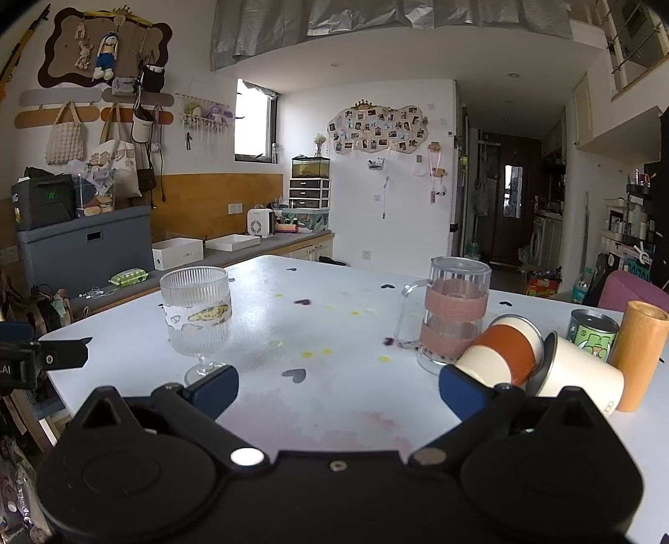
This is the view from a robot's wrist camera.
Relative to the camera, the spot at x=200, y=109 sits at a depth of 1.89 m.
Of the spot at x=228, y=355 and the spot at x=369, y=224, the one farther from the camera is the spot at x=369, y=224.
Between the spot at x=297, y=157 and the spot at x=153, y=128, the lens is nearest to the spot at x=153, y=128.
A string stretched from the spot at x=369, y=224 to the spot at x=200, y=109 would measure 1.75 m.
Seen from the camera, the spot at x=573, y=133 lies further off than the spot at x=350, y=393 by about 1.40 m.
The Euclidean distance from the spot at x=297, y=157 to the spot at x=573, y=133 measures 2.44 m.
